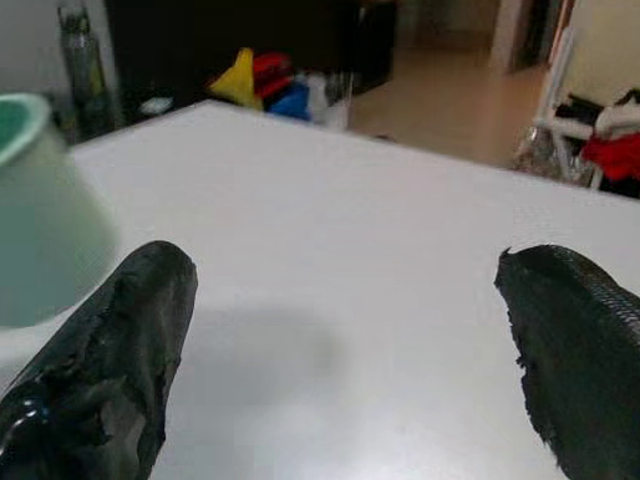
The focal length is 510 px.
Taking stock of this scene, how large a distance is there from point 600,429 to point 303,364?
0.242 meters

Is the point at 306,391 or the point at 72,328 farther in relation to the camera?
the point at 306,391

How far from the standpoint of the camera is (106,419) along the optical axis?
65 mm

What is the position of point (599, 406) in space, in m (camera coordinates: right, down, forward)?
(0.039, 0.023, 0.071)

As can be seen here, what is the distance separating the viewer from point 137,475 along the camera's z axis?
0.072 m

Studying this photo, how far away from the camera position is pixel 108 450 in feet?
0.215

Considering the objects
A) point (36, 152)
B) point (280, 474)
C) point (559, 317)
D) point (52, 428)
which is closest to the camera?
point (52, 428)

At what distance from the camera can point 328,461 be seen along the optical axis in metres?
0.257

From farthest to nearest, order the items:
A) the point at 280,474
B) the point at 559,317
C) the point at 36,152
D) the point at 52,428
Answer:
the point at 280,474 > the point at 36,152 > the point at 559,317 > the point at 52,428

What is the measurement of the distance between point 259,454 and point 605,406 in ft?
0.720

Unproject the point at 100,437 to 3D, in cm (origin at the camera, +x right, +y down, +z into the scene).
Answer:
(-2.8, 2.5, 6.4)

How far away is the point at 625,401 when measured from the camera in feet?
0.217

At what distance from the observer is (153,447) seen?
0.077 meters

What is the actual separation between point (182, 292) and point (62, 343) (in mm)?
27

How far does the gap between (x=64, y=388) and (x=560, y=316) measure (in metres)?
0.071

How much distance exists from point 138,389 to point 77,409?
0.43 inches

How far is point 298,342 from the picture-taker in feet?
1.042

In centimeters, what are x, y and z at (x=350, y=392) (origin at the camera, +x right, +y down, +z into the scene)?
(1.7, 8.6, 28.7)

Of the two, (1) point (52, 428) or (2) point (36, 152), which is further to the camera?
(2) point (36, 152)

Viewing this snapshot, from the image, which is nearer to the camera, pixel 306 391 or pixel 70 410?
pixel 70 410

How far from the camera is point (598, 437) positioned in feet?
0.237

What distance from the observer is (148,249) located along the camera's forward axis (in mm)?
89
